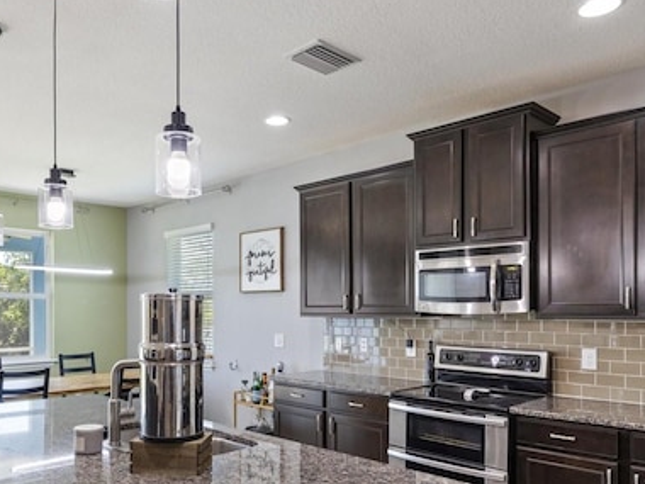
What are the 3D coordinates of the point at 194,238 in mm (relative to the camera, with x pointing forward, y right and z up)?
(6396, -1449, 29)

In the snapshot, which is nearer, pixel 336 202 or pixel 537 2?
pixel 537 2

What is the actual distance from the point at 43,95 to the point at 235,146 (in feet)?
5.17

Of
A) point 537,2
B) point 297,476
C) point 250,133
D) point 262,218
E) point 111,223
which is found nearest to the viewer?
point 297,476

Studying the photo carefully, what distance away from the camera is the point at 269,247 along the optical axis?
539cm

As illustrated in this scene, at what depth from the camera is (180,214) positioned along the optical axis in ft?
21.6

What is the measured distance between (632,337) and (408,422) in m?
1.32

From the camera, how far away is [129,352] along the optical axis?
7179 mm

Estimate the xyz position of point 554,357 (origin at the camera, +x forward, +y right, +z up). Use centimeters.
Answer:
(354, 139, -71)

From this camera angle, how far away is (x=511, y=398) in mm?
3432

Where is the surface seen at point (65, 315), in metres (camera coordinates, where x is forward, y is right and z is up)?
(6.68, -3.12, -0.88)

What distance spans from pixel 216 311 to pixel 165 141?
13.5ft

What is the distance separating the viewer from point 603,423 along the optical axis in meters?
2.79

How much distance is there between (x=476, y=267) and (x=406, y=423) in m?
1.03

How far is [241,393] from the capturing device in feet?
16.8

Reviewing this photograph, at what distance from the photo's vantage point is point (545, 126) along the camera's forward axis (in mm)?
3540

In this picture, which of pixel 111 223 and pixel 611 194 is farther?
pixel 111 223

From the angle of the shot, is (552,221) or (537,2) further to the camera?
(552,221)

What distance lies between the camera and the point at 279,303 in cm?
526

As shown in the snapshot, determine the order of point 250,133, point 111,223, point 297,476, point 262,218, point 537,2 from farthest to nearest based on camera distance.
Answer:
1. point 111,223
2. point 262,218
3. point 250,133
4. point 537,2
5. point 297,476

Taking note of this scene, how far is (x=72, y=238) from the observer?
6.80m

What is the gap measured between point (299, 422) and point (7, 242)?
4.26 metres

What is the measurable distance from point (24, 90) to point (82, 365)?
13.5ft
